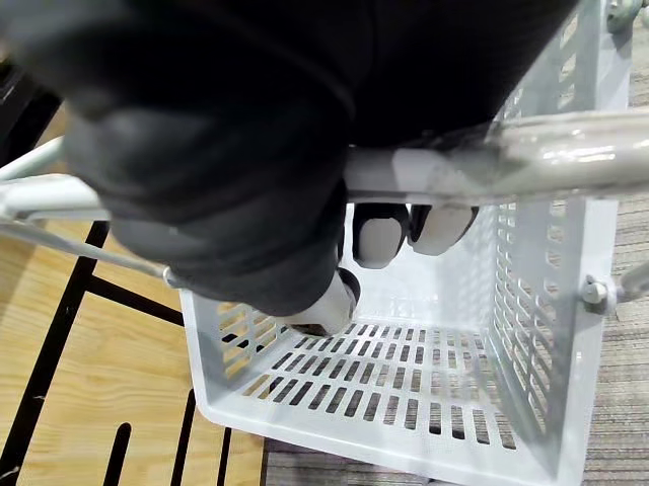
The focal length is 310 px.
Check which of the spot at (443, 375) and the spot at (520, 344) is farther from the camera. the spot at (443, 375)
From the camera's point of view, is the spot at (502, 290) more than 680 millimetres away? Reply YES or NO. NO
The spot at (272, 357) vs the spot at (161, 249): how much deeper into the scene is the first? 272 millimetres farther.
Between the spot at (77, 200) and the spot at (453, 139), which is at greater depth? The spot at (77, 200) is the farther one.
Between the spot at (161, 249) and the spot at (77, 200), what's the distance? Somewhere around 48 millimetres.
In the actual world, the spot at (453, 139) is how far from the spot at (443, 375)? Roughly 281 millimetres in a straight line.
